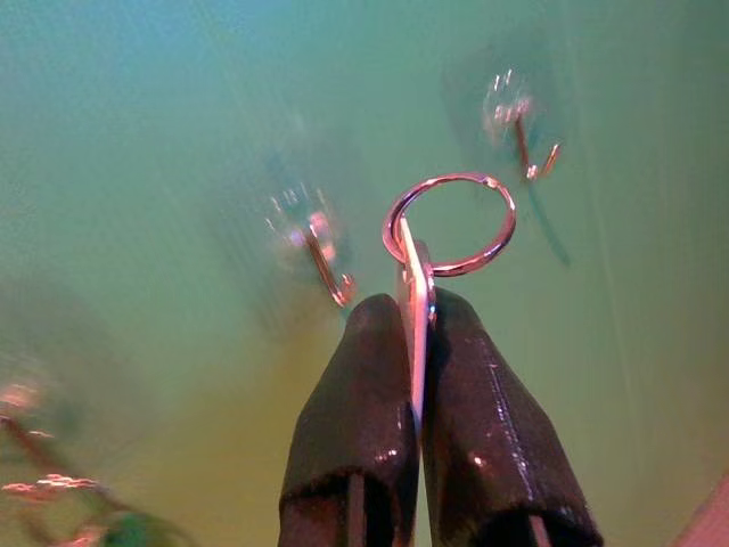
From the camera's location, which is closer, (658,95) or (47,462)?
(47,462)

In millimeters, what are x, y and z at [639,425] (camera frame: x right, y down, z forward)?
(158, 88, 267)

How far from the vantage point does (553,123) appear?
0.595 ft

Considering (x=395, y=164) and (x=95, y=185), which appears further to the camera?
(x=395, y=164)

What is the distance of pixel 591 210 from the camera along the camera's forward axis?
0.205 metres

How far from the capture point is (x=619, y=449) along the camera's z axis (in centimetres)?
26.2

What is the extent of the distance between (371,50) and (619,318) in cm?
18.1

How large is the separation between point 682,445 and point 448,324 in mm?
316

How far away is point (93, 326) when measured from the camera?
12.0cm

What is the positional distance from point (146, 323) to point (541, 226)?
0.494 ft

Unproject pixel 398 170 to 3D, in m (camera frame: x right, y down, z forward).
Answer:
(0.010, -0.034, 0.153)

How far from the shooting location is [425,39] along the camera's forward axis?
0.148 m

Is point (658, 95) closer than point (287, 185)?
No

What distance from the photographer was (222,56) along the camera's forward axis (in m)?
0.120

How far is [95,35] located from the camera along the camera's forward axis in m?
0.107

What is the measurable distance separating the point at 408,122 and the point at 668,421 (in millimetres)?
260

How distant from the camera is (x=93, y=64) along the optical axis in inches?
4.24
